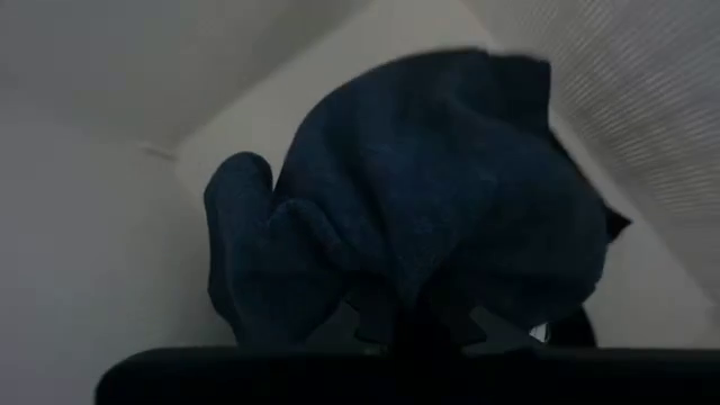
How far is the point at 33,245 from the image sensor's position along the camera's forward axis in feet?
0.474

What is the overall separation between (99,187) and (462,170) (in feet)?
0.634

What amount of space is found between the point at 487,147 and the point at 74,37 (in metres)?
0.196

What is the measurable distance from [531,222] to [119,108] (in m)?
0.236

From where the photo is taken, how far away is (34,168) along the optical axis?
165mm

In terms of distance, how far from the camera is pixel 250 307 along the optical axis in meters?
0.115

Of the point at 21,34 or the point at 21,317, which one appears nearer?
the point at 21,317

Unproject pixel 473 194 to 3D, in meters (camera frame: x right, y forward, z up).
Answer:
(0.029, 0.098, 0.003)

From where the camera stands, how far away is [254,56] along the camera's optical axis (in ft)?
0.831

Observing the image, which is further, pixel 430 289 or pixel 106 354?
pixel 106 354

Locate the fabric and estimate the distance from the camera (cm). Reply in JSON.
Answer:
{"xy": [428, 225], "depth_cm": 9.4}

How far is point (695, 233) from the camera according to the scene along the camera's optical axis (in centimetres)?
21.9

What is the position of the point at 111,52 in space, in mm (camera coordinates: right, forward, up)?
(-132, 189, 80)

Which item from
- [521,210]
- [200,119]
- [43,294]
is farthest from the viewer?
[200,119]

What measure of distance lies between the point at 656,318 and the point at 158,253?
0.317 metres

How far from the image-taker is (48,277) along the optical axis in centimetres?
14.2

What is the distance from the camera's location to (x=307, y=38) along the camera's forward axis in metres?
0.269

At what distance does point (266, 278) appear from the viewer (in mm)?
112
